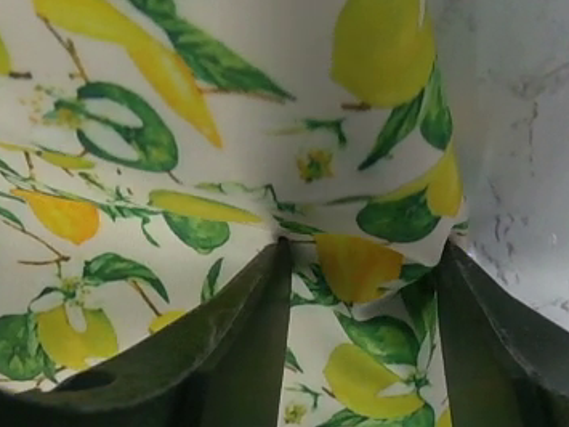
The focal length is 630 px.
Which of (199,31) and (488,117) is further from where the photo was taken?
(488,117)

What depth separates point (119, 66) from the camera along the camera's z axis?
10.0 centimetres

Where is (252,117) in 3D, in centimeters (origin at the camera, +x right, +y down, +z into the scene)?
(-0.5, -1.5, 10.0)

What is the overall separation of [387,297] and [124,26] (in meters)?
0.080

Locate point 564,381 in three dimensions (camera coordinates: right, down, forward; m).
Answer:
(0.032, 0.019, 0.069)

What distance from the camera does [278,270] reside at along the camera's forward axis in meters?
0.131

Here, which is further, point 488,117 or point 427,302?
point 427,302

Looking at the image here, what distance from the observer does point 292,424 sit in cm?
17.1

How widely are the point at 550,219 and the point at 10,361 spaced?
0.478ft

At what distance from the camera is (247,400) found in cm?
9.8

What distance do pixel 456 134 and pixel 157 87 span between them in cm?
6.0

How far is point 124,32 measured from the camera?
94mm

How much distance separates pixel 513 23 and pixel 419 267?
52 millimetres

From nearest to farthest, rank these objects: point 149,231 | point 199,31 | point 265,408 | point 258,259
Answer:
point 199,31 → point 265,408 → point 258,259 → point 149,231

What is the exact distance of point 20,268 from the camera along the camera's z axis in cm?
17.6

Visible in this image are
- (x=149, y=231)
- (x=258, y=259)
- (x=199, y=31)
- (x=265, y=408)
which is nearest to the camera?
(x=199, y=31)

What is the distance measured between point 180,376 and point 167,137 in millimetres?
46

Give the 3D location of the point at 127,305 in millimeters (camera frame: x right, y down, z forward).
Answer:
(-40, 23, 170)

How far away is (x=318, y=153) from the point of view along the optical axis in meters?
0.104

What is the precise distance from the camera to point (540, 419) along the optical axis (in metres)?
0.057

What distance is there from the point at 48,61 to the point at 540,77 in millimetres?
85

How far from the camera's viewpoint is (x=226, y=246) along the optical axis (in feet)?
0.510

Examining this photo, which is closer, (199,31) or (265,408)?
(199,31)
